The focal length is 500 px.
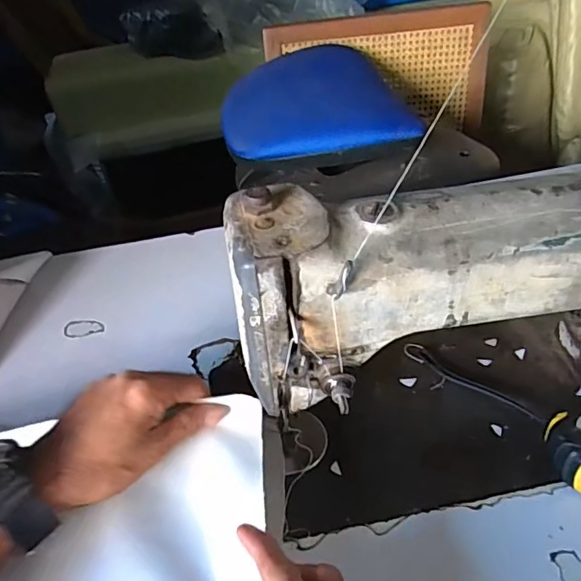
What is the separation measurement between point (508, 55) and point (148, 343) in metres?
1.47

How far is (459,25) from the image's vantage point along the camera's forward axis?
42.48 inches

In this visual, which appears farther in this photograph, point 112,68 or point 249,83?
point 112,68

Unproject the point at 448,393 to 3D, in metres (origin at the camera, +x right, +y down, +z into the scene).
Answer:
(0.151, 0.098, 0.473)

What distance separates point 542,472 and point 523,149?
4.603ft

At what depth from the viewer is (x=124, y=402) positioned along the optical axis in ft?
1.15

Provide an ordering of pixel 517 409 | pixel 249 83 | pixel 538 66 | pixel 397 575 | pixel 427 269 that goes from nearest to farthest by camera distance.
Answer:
pixel 427 269 < pixel 397 575 < pixel 517 409 < pixel 249 83 < pixel 538 66

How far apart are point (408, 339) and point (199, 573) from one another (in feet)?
0.98

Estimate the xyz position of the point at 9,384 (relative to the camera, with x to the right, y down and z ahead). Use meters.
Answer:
(-0.290, 0.098, 0.514)

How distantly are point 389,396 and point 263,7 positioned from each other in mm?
1470

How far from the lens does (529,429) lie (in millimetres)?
432

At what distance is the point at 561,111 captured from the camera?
1.29m

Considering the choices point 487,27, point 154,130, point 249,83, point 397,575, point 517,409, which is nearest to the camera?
point 397,575

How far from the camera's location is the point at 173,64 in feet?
5.30

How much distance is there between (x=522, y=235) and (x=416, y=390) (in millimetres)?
230

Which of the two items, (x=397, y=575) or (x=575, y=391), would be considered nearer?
(x=397, y=575)

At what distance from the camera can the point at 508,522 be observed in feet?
1.26

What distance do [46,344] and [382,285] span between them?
0.42 m

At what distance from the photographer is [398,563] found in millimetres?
366

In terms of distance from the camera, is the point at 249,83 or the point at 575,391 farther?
the point at 249,83

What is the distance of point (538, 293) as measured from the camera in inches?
12.36

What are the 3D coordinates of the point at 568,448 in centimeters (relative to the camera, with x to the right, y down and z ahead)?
(21.7, 12.3, 38.7)

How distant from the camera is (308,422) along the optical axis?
0.46 meters
